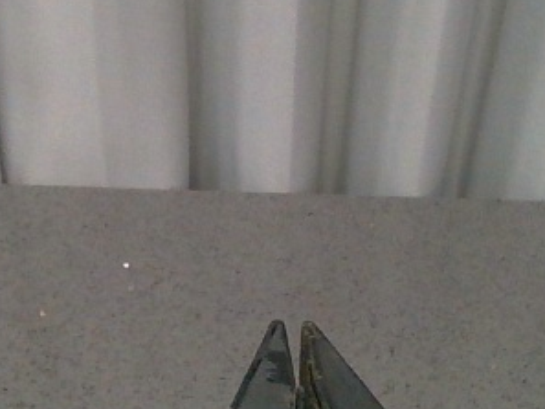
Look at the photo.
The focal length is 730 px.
Q1. Is the spot at column 498, row 349 in front of the spot at column 474, row 37, as seen from the camera?
A1. Yes

Q2. Straight-line distance, the spot at column 474, row 37 to the spot at column 145, row 321? Tell me briefly.
A2. My estimate is 36.8 centimetres.

Q3. How far back from the lens is the spot at column 252, row 404? Tell me briefly.
A3. 8.2 centimetres from the camera.

Q4. camera to the spot at column 476, row 169 distance pls
Tell me briefly.
A4. Maybe 72.8 centimetres.

Q5. Is the spot at column 145, row 321 out past 30 centimetres from the camera?
A5. Yes

Q6. Checking: how far is the spot at column 289, row 66 from my camera right now? Tell me briefly.
A6. Approximately 61.3 centimetres.

Q7. Depth to the spot at column 208, row 252, please. Tell me briefly.
A7. Approximately 59.5 centimetres.

